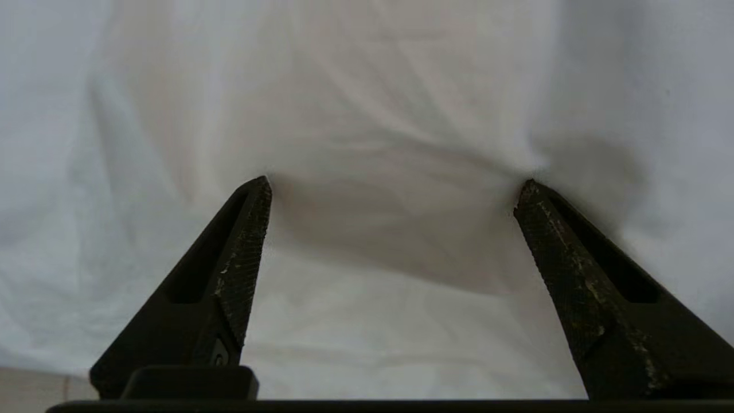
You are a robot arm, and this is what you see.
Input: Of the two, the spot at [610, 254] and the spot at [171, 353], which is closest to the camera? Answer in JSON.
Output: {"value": "spot at [171, 353]"}
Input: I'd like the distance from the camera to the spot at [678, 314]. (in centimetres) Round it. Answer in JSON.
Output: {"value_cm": 8}
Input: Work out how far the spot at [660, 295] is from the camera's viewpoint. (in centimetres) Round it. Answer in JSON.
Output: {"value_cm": 8}
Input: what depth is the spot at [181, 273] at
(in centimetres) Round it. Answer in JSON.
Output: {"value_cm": 9}
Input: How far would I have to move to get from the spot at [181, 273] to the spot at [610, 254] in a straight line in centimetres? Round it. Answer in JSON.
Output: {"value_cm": 10}
